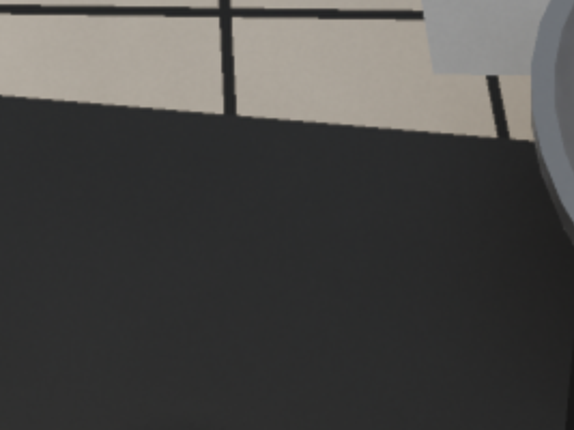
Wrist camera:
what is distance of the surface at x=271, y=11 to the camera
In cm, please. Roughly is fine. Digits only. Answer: 17
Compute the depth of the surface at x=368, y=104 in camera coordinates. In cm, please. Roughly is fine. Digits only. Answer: 17
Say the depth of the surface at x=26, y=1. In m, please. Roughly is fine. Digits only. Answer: 0.17
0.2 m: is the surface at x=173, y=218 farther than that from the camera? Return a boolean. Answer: False
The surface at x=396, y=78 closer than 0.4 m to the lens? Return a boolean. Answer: True
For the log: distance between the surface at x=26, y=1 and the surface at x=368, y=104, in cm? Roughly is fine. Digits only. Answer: 6
